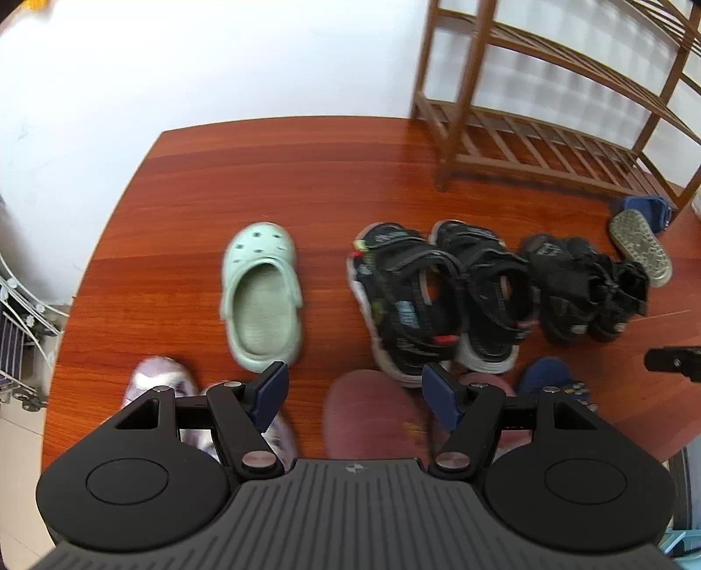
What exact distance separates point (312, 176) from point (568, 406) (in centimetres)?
46.3

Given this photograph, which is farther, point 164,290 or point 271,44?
point 271,44

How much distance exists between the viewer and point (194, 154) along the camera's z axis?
49.9 cm

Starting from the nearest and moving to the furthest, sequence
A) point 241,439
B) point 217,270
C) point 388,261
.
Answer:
point 241,439 → point 388,261 → point 217,270

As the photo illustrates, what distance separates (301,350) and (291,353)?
0.093ft

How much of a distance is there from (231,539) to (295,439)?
254 mm

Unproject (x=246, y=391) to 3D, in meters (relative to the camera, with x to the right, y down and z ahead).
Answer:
(-0.037, 0.035, 0.102)

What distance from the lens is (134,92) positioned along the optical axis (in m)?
0.46

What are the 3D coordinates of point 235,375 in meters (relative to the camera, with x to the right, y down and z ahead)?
(-0.120, 0.086, 0.299)

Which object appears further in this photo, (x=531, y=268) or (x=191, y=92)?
(x=191, y=92)

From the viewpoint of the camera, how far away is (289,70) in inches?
19.55

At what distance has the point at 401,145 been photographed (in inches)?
21.20

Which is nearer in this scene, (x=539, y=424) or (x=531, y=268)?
(x=539, y=424)

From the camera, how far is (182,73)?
1.498ft

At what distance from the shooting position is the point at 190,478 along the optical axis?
51 mm

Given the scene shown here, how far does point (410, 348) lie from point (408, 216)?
232 mm

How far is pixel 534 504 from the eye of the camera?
0.143 ft

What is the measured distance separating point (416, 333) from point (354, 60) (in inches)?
20.07

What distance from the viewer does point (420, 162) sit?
0.52 meters

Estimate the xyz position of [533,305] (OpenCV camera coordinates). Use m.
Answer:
(0.167, 0.017, 0.278)

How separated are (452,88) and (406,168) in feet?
0.76

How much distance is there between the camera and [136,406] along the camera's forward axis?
0.248 ft

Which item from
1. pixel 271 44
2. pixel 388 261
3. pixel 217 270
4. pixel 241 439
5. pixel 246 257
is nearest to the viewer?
pixel 241 439
